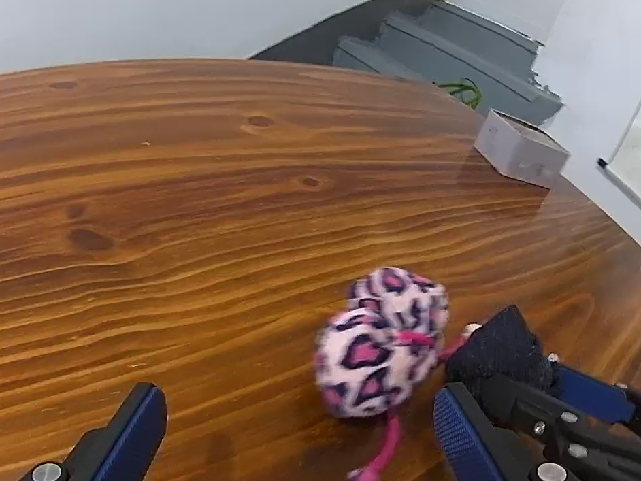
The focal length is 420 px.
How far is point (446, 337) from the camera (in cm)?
23.4
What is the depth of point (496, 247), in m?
0.328
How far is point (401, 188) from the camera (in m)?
0.355
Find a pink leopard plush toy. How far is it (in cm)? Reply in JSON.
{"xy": [373, 351], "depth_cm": 16.4}
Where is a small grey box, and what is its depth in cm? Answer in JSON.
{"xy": [521, 152], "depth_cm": 44.1}
